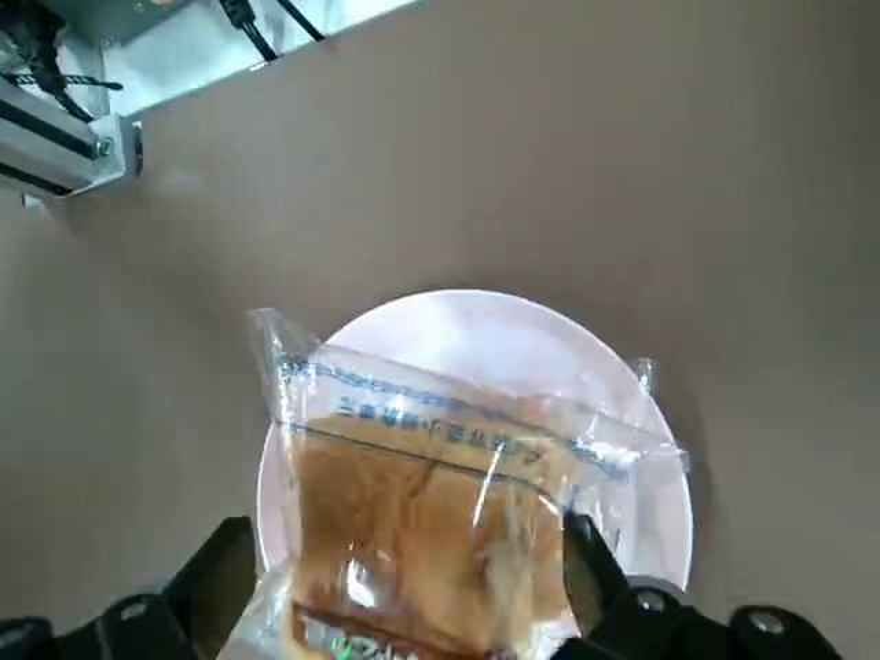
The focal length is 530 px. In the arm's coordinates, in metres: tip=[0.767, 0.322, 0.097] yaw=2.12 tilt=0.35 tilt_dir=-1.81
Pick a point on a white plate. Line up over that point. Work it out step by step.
White plate: pixel (484, 337)
Spot straight below the gripper: (424, 510)
Error right in the picture ~ 0.010 m
Error up in the picture ~ 0.062 m
Picture right, in the arm's axes = (cos(yaw), sin(yaw)) = (cos(2.12), sin(2.12)) = (-0.522, 0.853)
Picture up, in the arm's axes = (-sin(yaw), cos(yaw)) = (-0.853, -0.522)
Move = error right * picture right + error up * picture up = 0.010 * (-0.522, 0.853) + 0.062 * (-0.853, -0.522) = (-0.058, -0.024) m
New position = tip + move = (0.767, 0.322) + (-0.058, -0.024) = (0.709, 0.298) m
Distance to move = sqrt((-0.058)**2 + (-0.024)**2) = 0.063 m
Lined up before moving (within 0.02 m)? 0.063 >= 0.02, so no
